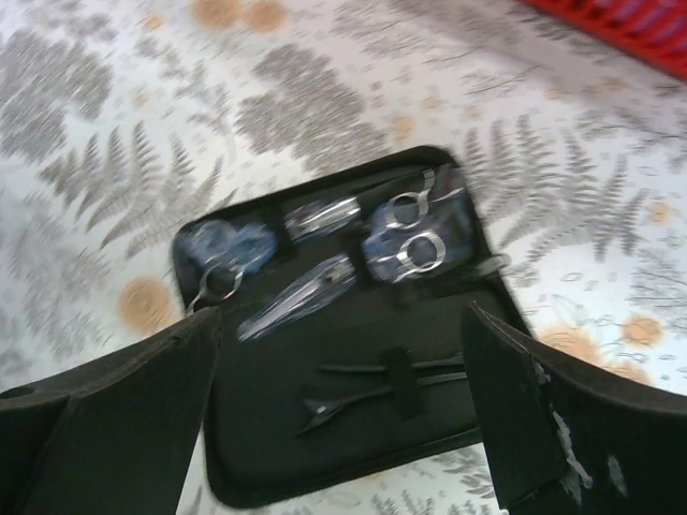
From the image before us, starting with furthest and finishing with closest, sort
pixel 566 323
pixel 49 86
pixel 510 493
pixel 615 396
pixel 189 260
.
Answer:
pixel 49 86 > pixel 189 260 > pixel 566 323 > pixel 510 493 > pixel 615 396

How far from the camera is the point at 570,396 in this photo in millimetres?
77

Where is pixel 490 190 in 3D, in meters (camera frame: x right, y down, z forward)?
(0.102, -0.050, 0.293)

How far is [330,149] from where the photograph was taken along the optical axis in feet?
1.003

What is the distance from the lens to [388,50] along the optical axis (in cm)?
31.3

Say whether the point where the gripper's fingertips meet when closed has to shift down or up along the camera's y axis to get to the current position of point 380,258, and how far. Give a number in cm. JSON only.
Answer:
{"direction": "up", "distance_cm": 2.2}

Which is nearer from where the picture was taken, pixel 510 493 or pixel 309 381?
pixel 510 493

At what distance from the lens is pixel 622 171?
28.7cm

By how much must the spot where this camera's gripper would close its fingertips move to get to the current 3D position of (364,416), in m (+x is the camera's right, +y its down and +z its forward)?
(0.014, 0.080, 0.120)

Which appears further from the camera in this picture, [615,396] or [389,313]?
[389,313]

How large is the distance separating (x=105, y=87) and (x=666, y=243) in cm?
42.4

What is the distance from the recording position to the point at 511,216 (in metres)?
0.289

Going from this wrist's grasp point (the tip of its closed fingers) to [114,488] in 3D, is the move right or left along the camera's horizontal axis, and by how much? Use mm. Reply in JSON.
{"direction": "left", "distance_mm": 43}

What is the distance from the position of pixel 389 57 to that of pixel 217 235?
182 mm

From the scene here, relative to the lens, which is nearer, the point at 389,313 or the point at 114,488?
the point at 114,488

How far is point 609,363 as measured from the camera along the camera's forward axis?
0.271 m

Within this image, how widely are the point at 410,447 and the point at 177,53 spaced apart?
335mm

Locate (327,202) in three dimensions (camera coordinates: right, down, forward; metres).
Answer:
(-0.011, -0.042, 0.297)

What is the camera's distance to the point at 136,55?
1.080 feet

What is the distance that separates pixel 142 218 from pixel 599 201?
325 millimetres

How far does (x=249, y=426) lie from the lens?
273mm

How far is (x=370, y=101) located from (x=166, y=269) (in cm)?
19.2

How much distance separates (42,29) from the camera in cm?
34.0

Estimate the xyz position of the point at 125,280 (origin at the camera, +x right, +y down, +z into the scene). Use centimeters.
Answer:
(-15.9, 1.3, 30.5)

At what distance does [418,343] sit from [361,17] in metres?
0.246

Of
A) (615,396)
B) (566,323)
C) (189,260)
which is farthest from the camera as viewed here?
(189,260)

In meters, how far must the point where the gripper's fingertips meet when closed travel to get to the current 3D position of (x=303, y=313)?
0.141
